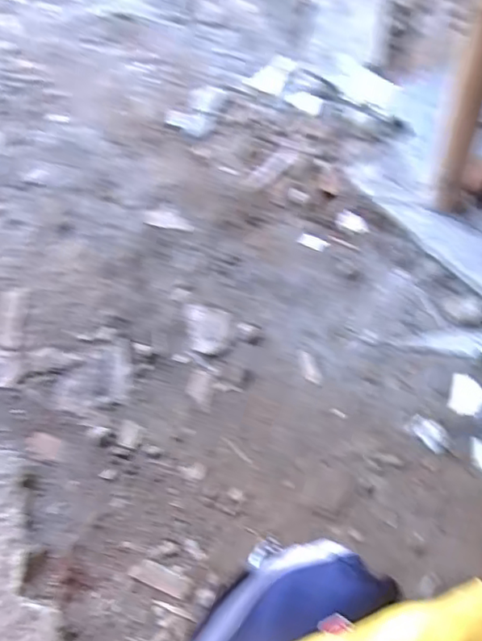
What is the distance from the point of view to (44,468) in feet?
3.045

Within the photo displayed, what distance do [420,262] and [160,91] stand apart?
27.95 inches

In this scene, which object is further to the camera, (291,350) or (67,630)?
(291,350)

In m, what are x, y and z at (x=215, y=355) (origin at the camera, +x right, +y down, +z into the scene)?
(-0.044, 0.069, 1.067)

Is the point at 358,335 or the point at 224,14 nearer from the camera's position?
the point at 358,335

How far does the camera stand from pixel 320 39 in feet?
4.955

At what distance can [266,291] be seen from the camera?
3.763 feet

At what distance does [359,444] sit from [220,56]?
3.221 feet

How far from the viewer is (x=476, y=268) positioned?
114.1 centimetres

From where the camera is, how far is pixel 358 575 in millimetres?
390

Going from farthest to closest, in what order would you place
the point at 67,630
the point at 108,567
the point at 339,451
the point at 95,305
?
the point at 95,305, the point at 339,451, the point at 108,567, the point at 67,630

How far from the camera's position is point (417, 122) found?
1336 mm

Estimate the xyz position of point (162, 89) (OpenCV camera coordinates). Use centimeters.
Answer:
(-17.1, -49.2, 146.6)

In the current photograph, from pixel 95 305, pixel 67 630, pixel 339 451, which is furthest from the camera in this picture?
pixel 95 305

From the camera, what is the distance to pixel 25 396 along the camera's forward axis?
104.1 centimetres

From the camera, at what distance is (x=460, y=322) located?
107.9 cm

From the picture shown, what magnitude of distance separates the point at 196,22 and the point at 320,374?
0.980 m

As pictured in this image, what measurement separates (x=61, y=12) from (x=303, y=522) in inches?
56.30

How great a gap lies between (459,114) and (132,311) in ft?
2.123

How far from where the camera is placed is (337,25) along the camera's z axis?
153.6 cm

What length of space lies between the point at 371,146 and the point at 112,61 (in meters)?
0.645

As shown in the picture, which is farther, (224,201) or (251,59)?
(251,59)

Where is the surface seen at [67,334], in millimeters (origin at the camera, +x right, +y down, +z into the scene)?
(-317, 35, 1131)
